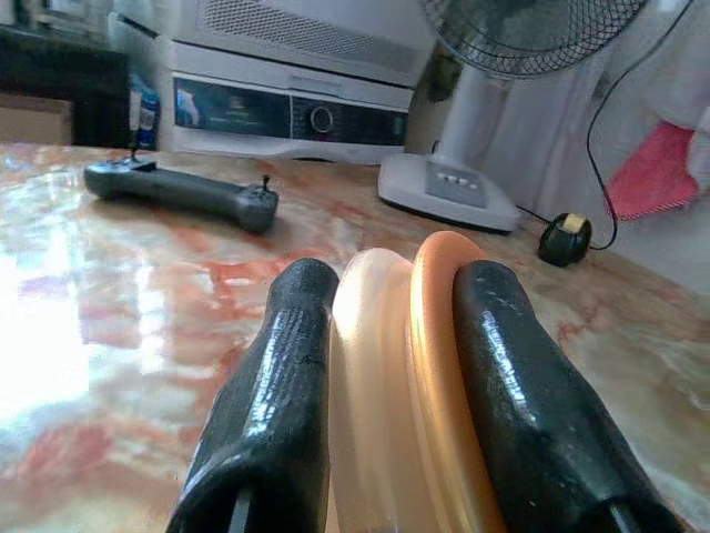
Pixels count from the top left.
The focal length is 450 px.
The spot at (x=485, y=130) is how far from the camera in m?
0.956
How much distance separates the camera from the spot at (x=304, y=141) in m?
0.884
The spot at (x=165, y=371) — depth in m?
0.288
